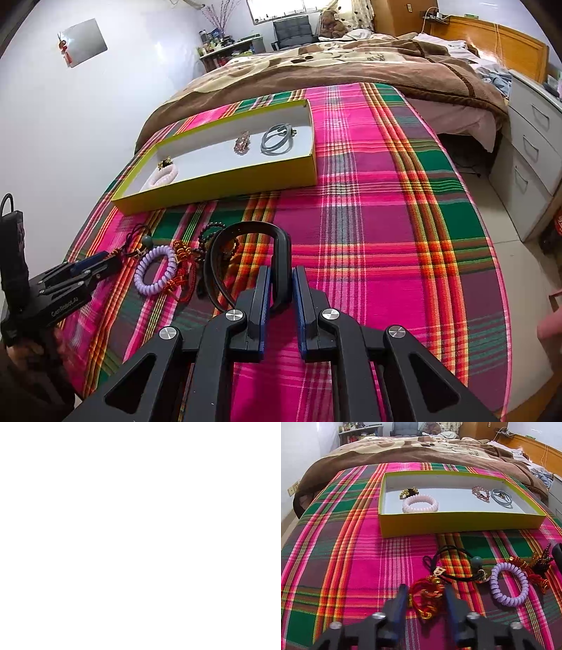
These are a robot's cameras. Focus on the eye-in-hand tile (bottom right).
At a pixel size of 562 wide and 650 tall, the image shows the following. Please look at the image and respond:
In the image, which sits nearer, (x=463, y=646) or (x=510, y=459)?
(x=463, y=646)

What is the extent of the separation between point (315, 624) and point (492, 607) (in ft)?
0.555

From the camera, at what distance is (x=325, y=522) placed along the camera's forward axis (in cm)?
19.3

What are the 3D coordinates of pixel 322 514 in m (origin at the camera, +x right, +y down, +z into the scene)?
(-0.173, -0.043, 0.212)

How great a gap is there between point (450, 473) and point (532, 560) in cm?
22.5

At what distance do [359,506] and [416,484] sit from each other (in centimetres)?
11.8

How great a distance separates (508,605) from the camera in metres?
0.110

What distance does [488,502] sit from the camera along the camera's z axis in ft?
0.833

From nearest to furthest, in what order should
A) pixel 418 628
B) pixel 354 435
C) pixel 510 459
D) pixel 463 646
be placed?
pixel 463 646
pixel 418 628
pixel 510 459
pixel 354 435

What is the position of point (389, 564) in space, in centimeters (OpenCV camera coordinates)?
(-3.3, 2.9, 14.7)

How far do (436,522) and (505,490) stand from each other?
24.9 centimetres

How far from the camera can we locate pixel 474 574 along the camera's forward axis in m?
0.138

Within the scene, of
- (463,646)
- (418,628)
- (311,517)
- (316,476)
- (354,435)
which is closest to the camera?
(463,646)

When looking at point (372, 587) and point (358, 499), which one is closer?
point (372, 587)

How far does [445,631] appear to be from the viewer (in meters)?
0.099

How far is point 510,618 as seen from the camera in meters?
0.103

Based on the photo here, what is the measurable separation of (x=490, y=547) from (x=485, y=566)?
34 mm

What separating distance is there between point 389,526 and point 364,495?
137mm

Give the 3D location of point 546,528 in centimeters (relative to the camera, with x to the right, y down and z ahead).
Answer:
(26.2, -2.4, 22.2)

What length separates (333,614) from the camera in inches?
3.95

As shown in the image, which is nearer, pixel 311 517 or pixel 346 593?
pixel 346 593

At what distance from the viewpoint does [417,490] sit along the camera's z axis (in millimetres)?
240

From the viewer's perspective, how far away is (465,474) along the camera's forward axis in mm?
285
